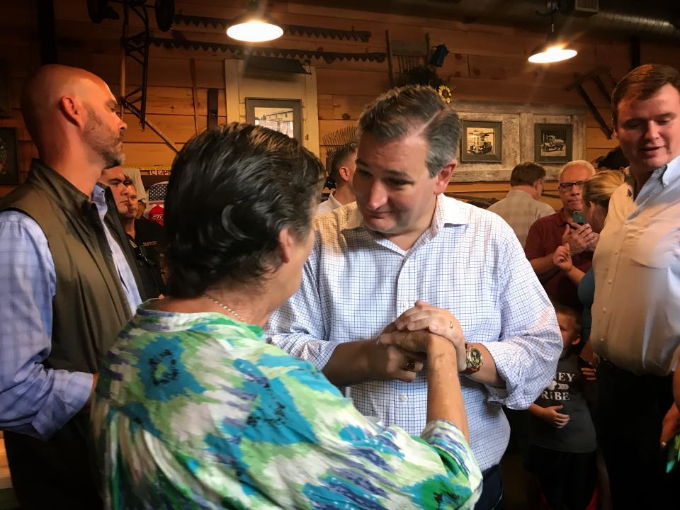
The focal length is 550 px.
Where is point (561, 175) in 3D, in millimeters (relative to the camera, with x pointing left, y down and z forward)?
(-1629, -586, 4047)

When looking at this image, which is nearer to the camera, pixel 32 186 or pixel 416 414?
pixel 416 414

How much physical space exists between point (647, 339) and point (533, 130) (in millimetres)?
4503

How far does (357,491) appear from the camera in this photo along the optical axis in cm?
74

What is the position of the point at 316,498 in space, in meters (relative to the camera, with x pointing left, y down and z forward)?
(0.03, 0.32, 0.72)

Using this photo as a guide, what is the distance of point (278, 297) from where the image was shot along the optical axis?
3.12 ft

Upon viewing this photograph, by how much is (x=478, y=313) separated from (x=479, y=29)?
202 inches

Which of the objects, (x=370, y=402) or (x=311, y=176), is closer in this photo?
(x=311, y=176)

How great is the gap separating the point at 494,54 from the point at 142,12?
353 centimetres

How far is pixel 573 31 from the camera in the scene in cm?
541

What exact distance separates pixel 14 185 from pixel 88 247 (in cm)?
302

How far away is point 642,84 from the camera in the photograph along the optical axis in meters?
2.12

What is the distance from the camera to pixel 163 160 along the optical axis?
14.9ft

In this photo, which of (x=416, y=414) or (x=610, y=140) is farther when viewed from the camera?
(x=610, y=140)

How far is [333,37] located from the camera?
16.6ft

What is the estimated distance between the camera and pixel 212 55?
15.3 feet

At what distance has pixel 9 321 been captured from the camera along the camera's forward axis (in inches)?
54.7

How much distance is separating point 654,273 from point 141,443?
1876 mm

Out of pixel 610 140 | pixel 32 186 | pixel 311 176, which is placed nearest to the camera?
pixel 311 176

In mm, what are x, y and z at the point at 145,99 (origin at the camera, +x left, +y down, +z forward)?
(1507, -1205, 4262)

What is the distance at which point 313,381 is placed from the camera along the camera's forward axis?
753 millimetres

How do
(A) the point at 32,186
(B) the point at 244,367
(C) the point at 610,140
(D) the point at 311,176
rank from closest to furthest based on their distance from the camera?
1. (B) the point at 244,367
2. (D) the point at 311,176
3. (A) the point at 32,186
4. (C) the point at 610,140

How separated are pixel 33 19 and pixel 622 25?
540 cm
